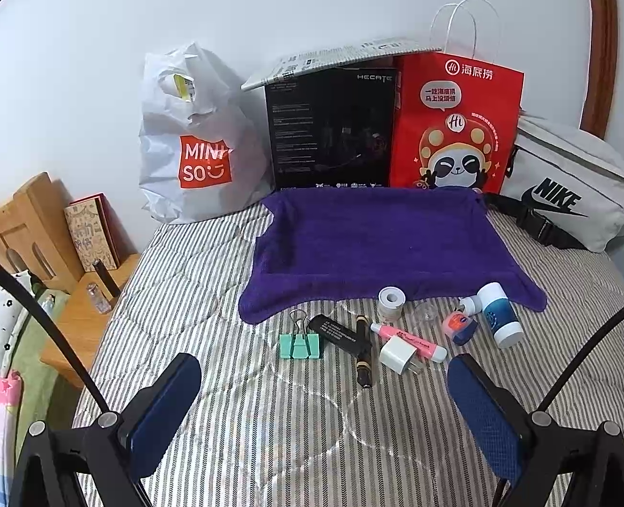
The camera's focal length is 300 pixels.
Operator: Depth reading at the red paper bag near x=457, y=125 in metres? Leave out the unit.
Robot: 0.425
Operator: Depth reading at the purple towel near x=387, y=250 in metres? Leave out the unit.
Robot: 0.412
Operator: Depth reading at the tape roll near x=391, y=302 in metres? Leave out the unit.
Robot: 0.309
Operator: Depth reading at the blue-and-white bottle near x=500, y=315 in metres? Leave out the unit.
Robot: 0.279
Operator: Depth reading at the white charger plug near x=399, y=355 in metres? Leave out the unit.
Robot: 0.262
Operator: Depth reading at the black box near x=330, y=129 in metres? Leave out the unit.
Robot: 0.463
Operator: is the wooden nightstand near x=85, y=307 behind the grey waist bag near x=570, y=187 depth-wise
Robot: Yes.
Operator: What's the depth of the white shopping bag near x=195, y=139 in this frame in metres? Leave out the unit.
Robot: 0.402
